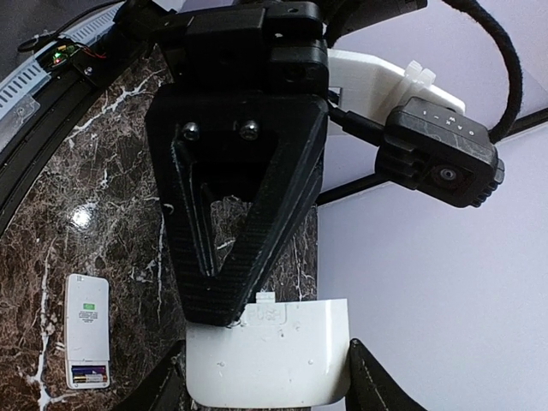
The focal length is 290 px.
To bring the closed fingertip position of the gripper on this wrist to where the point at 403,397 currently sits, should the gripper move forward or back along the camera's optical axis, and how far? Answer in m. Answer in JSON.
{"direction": "back", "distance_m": 0.038}

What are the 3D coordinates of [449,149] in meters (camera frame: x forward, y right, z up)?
(0.093, 0.068, 0.021)

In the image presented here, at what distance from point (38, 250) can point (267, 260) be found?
0.319 m

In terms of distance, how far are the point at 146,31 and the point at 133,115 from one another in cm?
14.5

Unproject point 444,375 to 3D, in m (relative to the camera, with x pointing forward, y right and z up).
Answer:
(0.491, 0.395, -0.374)

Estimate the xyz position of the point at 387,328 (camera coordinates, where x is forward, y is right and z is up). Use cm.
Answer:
(64.3, 30.1, -30.2)

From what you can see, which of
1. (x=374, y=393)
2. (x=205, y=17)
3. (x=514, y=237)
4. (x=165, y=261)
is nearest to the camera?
(x=374, y=393)

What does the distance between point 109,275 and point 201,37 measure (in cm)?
34.9

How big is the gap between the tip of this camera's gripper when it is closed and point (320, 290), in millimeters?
773

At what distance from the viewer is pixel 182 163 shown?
0.102m

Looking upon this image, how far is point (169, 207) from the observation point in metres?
0.095

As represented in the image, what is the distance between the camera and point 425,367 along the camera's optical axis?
529mm

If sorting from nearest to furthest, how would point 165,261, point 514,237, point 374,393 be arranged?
point 374,393 < point 165,261 < point 514,237

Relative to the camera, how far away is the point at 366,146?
83.8 cm

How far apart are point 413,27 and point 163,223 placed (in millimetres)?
665

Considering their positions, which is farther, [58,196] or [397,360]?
[397,360]

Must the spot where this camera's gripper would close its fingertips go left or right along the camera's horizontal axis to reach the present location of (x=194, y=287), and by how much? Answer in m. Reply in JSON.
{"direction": "left", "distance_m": 0.023}

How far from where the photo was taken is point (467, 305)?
0.548m

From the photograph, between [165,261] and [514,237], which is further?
[514,237]

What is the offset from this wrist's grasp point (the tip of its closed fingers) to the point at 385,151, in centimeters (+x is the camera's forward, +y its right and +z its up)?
(1.7, 4.8, 7.4)

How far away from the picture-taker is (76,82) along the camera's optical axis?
0.363m

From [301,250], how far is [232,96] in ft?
2.361

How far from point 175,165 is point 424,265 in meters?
0.747

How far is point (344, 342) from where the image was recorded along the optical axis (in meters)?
0.086

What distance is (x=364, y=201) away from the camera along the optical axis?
0.916 m

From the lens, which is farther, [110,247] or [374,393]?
[110,247]

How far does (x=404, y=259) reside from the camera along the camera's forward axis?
2.365 ft
